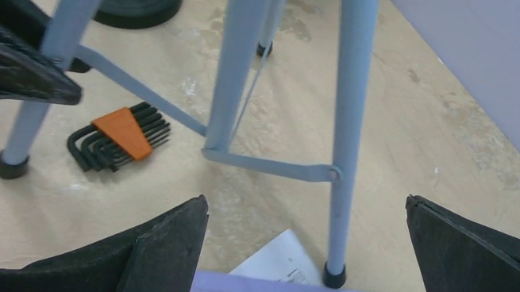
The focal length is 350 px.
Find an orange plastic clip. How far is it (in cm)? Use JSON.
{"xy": [119, 126], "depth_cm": 28.9}
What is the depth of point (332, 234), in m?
0.23
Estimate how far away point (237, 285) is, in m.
0.27
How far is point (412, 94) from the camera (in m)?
0.45
